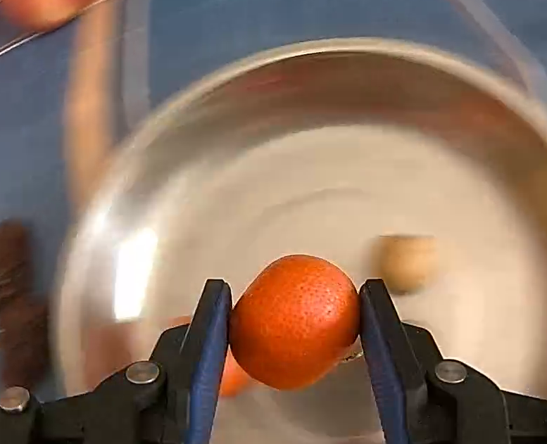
Looking at this photo, is point (511,375) or point (305,105) farther from where the picture was taken? Tell me briefly.
Point (305,105) is the farther one.
So how much further back is point (270,351) than point (465,420), then in metres? Tell me briefly.
I'd say 0.043 m.
Depth check: which is nearer the camera, point (193,162) or point (361,411)? Tell me briefly.
The nearer one is point (361,411).
Is it more than 0.1 m from the camera to point (27,107)?
Yes.
